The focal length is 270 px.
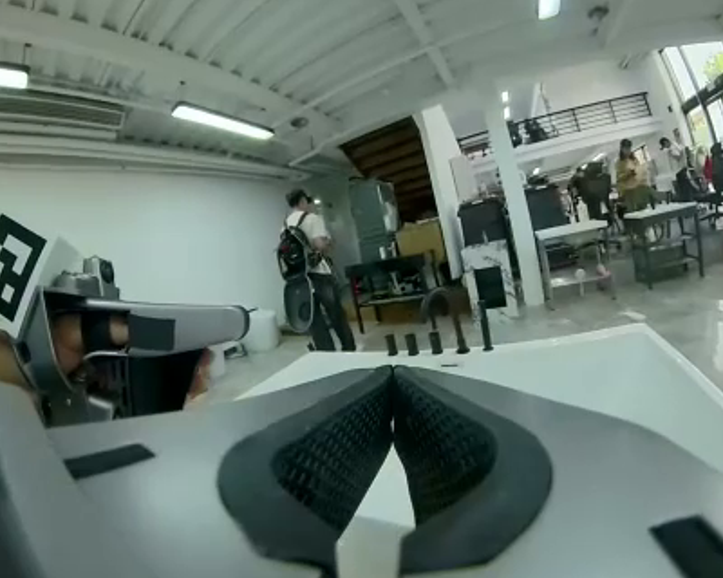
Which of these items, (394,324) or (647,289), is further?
(394,324)

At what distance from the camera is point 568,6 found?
124.0cm

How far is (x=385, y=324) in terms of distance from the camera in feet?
11.768

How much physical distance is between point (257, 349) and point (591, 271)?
13.474 feet

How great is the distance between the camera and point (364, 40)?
1851 millimetres

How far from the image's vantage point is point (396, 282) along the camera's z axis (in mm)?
3371

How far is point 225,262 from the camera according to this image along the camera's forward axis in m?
3.699

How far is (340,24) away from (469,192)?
3.276 metres

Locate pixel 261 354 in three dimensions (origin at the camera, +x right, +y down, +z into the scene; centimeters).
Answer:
(-124.7, 83.7, 341.3)

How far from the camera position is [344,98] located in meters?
2.846

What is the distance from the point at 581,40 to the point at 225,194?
5.125 metres

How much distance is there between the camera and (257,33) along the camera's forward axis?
156.6cm

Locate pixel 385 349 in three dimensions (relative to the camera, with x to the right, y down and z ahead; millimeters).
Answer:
(238, 616, 2785)

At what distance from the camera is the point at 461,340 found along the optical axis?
1018mm

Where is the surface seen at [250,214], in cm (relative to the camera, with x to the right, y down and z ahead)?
(-177.6, -113.0, 412.0)

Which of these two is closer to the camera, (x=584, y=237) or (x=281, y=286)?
(x=584, y=237)

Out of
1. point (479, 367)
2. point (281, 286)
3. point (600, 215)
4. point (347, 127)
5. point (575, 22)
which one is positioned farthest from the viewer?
point (281, 286)

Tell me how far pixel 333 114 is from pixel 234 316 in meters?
3.844

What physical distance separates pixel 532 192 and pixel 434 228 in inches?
50.52

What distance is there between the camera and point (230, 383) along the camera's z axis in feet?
8.733

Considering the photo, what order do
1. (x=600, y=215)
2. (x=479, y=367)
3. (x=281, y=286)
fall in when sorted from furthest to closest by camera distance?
1. (x=281, y=286)
2. (x=600, y=215)
3. (x=479, y=367)

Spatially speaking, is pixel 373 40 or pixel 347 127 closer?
pixel 373 40

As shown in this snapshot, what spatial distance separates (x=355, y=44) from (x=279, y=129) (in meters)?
1.705
